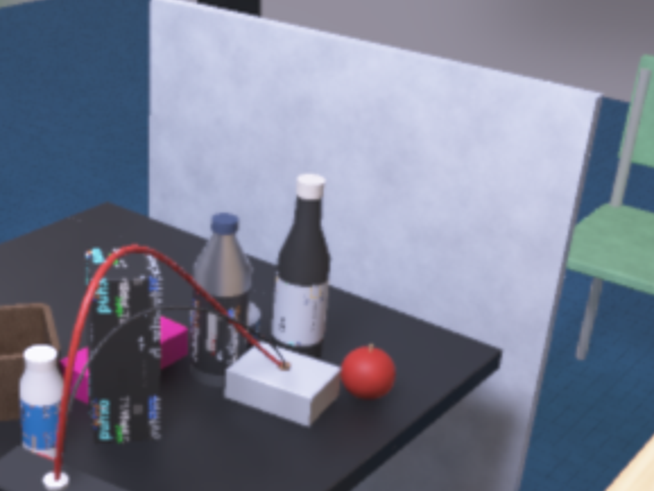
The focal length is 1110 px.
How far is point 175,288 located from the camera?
1464mm

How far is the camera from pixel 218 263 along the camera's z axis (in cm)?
119.6

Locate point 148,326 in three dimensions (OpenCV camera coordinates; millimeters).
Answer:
(-176, 80, 1085)

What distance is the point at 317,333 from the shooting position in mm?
1278

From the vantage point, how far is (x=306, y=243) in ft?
4.036

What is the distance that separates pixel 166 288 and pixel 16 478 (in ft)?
2.040

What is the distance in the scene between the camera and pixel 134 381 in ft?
3.630

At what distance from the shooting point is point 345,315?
143.4 cm

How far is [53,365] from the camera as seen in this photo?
1059mm

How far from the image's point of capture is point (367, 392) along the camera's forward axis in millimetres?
1230

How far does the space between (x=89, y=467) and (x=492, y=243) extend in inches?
25.16

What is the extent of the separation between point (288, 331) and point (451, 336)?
0.799 feet

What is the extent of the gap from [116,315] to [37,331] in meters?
0.215

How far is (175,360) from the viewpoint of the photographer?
129.1 cm

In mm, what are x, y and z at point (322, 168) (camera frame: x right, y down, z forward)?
(-7, -109, 1600)

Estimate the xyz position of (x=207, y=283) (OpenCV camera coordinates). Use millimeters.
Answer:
(-130, 41, 1201)
